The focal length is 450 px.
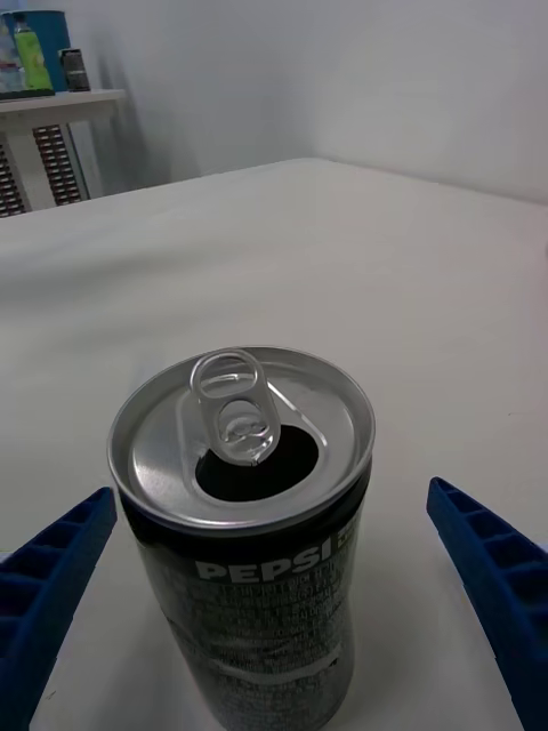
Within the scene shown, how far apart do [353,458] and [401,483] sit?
133 mm

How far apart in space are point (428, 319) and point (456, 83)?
1.370 feet

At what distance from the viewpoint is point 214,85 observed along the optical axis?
3.448ft

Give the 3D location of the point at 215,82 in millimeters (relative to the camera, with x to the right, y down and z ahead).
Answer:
(-127, -673, 1044)

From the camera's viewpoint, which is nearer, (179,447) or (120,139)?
(179,447)

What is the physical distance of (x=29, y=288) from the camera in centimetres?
42.0

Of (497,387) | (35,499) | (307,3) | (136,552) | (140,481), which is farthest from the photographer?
(307,3)

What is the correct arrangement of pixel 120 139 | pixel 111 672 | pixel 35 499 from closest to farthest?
1. pixel 111 672
2. pixel 35 499
3. pixel 120 139

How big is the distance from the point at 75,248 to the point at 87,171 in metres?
2.446

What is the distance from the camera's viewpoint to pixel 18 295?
409mm

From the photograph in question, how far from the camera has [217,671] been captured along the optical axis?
10.1cm

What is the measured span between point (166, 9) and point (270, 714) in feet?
4.709

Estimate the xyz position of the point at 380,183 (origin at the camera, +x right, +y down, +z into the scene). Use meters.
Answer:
(0.161, -0.269, 0.647)

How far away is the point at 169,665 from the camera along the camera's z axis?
0.145 m

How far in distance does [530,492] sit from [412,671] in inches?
3.71

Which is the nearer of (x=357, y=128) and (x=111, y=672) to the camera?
(x=111, y=672)

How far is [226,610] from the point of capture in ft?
0.266

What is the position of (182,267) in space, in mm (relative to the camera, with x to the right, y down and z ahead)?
(-84, -97, 433)

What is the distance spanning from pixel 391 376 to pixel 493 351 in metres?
0.072

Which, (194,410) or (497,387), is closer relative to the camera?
(194,410)

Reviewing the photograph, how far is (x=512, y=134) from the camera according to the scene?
51.9 cm

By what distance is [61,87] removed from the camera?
1416 millimetres

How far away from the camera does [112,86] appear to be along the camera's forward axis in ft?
5.556
